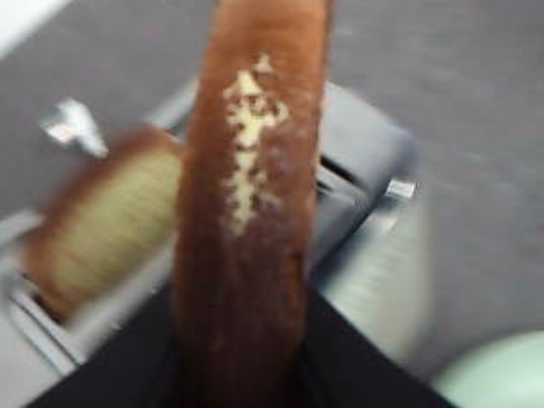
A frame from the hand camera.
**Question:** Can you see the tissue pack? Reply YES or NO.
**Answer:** NO

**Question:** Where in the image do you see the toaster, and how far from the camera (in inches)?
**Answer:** (368, 232), 15.4 inches

